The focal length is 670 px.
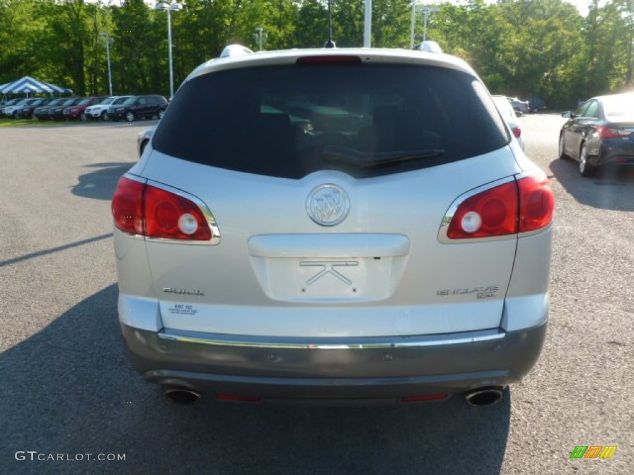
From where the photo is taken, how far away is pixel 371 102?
2.87 metres

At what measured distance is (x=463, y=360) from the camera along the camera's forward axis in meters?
2.64

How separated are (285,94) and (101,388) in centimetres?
203

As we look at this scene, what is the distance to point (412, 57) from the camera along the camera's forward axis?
2859 millimetres

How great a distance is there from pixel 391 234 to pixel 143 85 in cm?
7235

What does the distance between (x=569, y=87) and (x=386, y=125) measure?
74.9 meters

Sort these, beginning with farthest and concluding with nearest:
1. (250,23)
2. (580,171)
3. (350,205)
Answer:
(250,23), (580,171), (350,205)

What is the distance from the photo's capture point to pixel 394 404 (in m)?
2.75

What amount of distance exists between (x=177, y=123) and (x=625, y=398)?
2.76 metres

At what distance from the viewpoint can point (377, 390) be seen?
8.70 ft

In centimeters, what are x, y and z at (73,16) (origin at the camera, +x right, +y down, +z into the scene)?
(-2563, -2335, 7050)

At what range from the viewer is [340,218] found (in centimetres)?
257

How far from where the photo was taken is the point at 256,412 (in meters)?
3.53

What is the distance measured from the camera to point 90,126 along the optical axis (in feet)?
120

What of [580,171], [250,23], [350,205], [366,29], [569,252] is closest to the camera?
[350,205]

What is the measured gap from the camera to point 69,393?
12.2 ft

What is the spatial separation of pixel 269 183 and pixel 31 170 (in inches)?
536

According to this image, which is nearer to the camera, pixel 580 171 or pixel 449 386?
pixel 449 386

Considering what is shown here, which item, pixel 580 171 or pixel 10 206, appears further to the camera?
pixel 580 171

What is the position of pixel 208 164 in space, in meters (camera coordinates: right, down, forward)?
(-0.44, -0.30, 2.71)

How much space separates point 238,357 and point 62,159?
1591 centimetres

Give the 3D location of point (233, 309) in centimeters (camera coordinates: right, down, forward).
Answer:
(-34, 29, 267)

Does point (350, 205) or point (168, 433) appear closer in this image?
point (350, 205)
